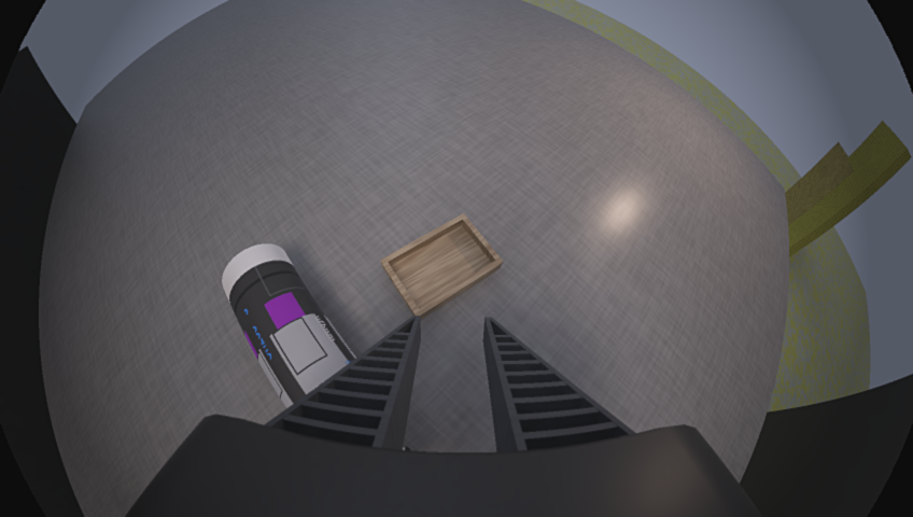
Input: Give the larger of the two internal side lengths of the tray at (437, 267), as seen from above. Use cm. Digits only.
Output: 6.1
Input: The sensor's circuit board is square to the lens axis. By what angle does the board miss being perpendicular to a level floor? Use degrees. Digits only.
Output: 64
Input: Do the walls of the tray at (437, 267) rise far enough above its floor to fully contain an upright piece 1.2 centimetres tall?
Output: No.
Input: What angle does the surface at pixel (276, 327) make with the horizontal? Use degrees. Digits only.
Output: 5
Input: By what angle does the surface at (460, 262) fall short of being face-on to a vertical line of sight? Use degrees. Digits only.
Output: 0
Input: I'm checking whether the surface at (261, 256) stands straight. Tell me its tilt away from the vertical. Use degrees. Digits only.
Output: 57
